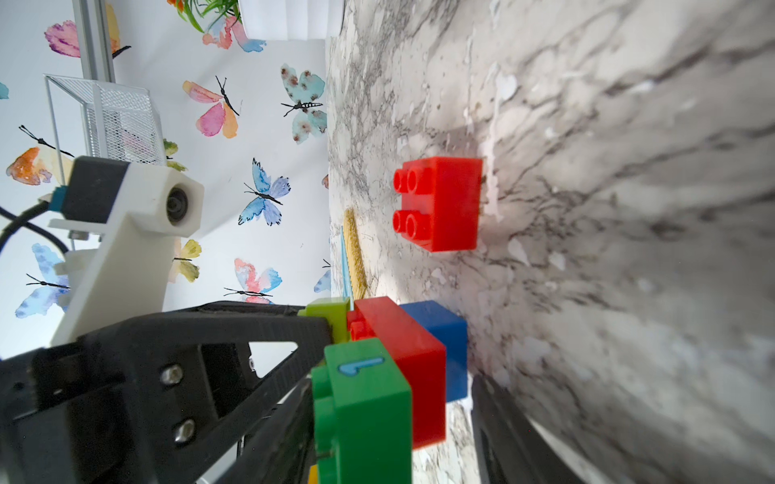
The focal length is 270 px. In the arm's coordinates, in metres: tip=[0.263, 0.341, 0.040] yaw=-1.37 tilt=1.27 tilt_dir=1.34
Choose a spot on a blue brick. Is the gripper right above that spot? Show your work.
Blue brick: pixel (445, 325)
Going straight down, the gripper lands at: (476, 377)
Gap right in the image ≈ -0.007 m
Gap up in the image ≈ 0.019 m
Image right, in the arm's axes = (cos(yaw), sin(yaw)) = (cos(-1.37), sin(-1.37)) = (0.199, -0.980)
Image up, in the arm's axes = (-sin(yaw), cos(yaw)) = (0.980, 0.199)
Move = gap right × image right + gap up × image up = -0.007 × (0.199, -0.980) + 0.019 × (0.980, 0.199) = (0.017, 0.011) m
Target = tip + move = (0.263, 0.341) + (0.017, 0.011) = (0.280, 0.352) m
Distance to move = √(0.017² + 0.011²) = 0.02025 m
Lined up (within 0.02 m)? 0.02025 ≥ 0.02, so no
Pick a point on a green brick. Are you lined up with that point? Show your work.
Green brick: pixel (361, 392)
Going straight down, the gripper lands at: (476, 377)
Gap right in the image ≈ 0.022 m (measured in the arm's xy plane; from this camera angle, the point appears left of the landing spot)
Gap up in the image ≈ 0.017 m (measured in the arm's xy plane; from this camera angle, the point appears below the landing spot)
Image right, in the arm's axes = (cos(yaw), sin(yaw)) = (cos(-1.37), sin(-1.37)) = (0.199, -0.980)
Image up, in the arm's axes = (-sin(yaw), cos(yaw)) = (0.980, 0.199)
Move = gap right × image right + gap up × image up = 0.022 × (0.199, -0.980) + 0.017 × (0.980, 0.199) = (0.021, -0.018) m
Target = tip + move = (0.263, 0.341) + (0.021, -0.018) = (0.284, 0.323) m
Distance to move = √(0.021² + (-0.018)²) = 0.028 m
Lined up (within 0.02 m)? 0.028 ≥ 0.02, so no
